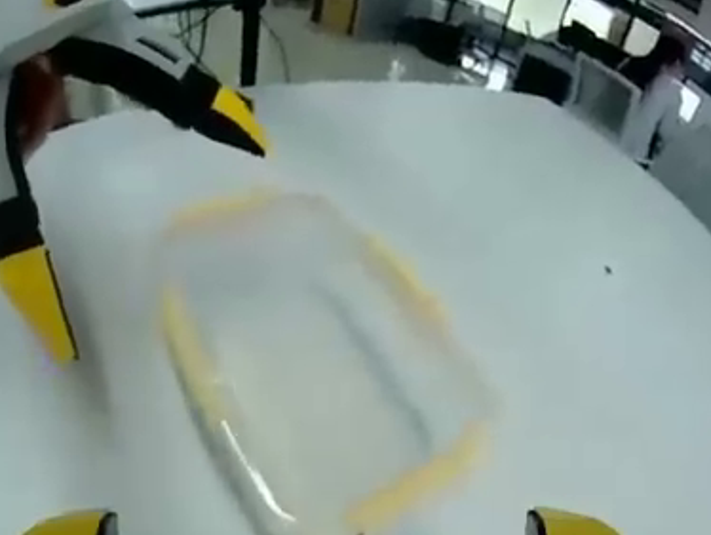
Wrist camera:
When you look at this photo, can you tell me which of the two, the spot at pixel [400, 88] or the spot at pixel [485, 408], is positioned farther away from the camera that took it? The spot at pixel [400, 88] is more distant.
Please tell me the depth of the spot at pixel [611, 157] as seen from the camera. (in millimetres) The camera is 758 mm from the spot at pixel [611, 157].
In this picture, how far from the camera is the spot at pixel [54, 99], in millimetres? The depth is 153 mm.
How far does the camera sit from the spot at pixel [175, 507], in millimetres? Roughly 156 mm from the viewpoint.
